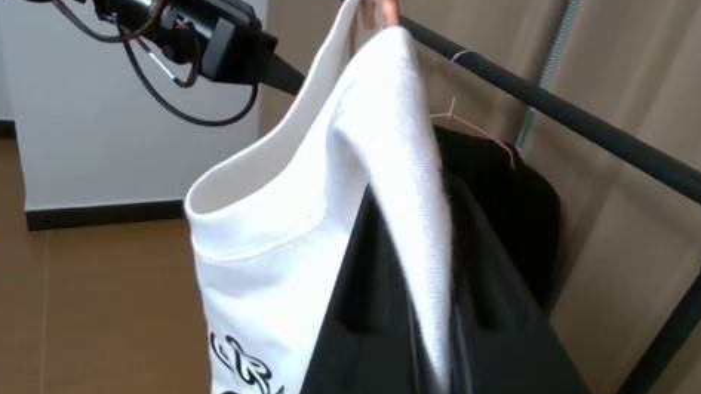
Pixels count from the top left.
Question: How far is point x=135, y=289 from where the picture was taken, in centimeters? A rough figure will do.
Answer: approx. 164 centimeters

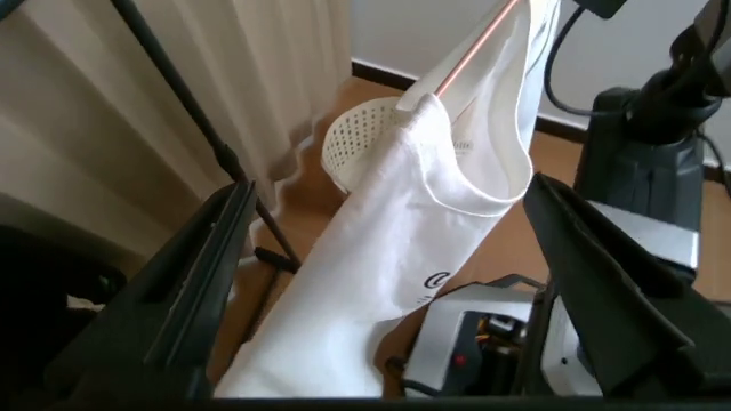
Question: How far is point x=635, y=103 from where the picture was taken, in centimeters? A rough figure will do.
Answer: approx. 49 centimeters

